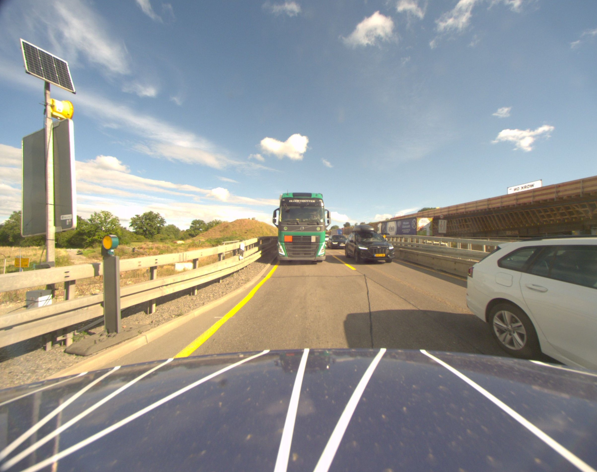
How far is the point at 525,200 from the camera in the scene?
22368 mm

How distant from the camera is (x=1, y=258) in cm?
7264

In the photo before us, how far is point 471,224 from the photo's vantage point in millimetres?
32543

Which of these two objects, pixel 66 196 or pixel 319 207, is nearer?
pixel 66 196

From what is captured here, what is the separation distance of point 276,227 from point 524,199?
88.3 ft

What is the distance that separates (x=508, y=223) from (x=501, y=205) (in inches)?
186

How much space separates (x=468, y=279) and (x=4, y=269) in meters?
87.5

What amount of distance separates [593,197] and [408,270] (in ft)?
70.0

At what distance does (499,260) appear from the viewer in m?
3.10

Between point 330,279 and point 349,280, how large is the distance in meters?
0.70

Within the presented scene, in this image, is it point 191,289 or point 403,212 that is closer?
point 191,289

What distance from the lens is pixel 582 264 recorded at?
207 centimetres

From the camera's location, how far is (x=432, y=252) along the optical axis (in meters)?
11.7

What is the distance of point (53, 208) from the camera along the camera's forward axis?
330cm

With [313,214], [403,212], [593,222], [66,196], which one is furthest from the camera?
[403,212]

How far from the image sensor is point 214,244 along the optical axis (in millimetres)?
77578

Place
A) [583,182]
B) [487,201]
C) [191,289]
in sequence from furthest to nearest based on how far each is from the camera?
[487,201]
[583,182]
[191,289]

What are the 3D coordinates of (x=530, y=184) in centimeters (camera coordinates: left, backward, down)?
(-2344, -2186, -516)

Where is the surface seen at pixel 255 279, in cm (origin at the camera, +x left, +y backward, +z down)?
(151, -813, 155)

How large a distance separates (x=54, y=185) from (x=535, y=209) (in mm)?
34392

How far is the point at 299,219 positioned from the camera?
13.0 metres

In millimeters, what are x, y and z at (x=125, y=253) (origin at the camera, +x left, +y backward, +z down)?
(48851, -66116, 5038)

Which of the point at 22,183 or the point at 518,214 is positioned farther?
the point at 518,214
